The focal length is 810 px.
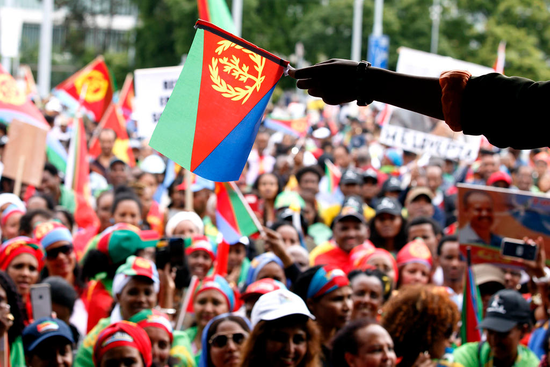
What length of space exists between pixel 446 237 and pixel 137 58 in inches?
1436

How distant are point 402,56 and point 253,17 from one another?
75.5 ft

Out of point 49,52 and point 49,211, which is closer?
point 49,211

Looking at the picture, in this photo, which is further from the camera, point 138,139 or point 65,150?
point 138,139

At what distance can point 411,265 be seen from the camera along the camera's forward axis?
623 centimetres

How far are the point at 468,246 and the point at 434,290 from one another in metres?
1.01

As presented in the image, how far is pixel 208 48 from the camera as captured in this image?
306 cm

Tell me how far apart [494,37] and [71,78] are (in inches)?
1155

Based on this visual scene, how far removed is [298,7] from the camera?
132 feet

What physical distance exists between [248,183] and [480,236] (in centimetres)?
584

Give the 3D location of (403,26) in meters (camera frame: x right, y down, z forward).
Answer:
(6.43, -7.87, 40.47)

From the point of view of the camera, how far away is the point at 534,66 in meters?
37.2

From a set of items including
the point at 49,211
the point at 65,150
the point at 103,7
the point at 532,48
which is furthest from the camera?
the point at 103,7

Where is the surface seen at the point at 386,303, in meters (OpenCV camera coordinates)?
(0.69, 0.74, 4.96)

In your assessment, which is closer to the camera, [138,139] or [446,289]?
[446,289]

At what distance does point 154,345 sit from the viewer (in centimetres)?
474

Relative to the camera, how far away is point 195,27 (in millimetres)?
3002

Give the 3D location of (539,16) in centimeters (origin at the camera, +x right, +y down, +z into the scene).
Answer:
(1292, -813, 3941)

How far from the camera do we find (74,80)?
13.0m

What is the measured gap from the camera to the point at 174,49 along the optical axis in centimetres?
3972

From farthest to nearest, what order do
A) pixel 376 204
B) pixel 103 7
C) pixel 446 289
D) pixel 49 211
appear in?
pixel 103 7 → pixel 376 204 → pixel 49 211 → pixel 446 289

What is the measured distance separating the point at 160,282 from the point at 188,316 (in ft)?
1.20

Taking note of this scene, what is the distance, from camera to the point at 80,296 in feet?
20.5
